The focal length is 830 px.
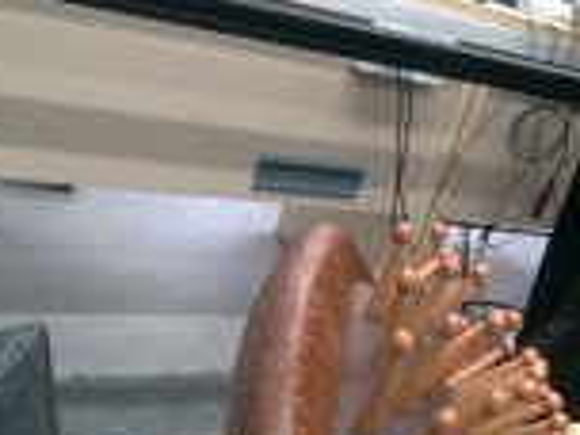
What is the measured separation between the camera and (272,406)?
0.094m

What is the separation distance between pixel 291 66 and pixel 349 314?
1296 millimetres

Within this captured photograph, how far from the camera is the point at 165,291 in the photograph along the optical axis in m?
1.752

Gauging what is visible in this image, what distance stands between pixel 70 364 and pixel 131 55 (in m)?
0.540

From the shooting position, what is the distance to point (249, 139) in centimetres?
143.4

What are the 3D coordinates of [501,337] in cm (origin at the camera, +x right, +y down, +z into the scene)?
(2.9, 1.7, 11.1)

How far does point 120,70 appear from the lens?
1.304 metres

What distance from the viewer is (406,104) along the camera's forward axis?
148.7 centimetres

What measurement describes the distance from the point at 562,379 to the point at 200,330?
703 mm

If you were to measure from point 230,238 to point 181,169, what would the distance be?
0.654 m

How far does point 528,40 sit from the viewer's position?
4.935 feet

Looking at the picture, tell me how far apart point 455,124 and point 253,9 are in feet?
2.185

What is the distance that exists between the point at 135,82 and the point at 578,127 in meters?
0.872

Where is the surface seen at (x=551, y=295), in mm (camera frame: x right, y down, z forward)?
(471, 141, 1453)

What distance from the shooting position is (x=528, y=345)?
1482 millimetres

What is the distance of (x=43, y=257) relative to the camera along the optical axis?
1.757 meters

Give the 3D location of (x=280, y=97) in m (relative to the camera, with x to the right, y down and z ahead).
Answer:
(-0.012, -0.196, 1.412)

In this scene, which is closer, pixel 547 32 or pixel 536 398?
pixel 536 398

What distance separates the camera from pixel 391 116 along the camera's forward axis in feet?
4.910
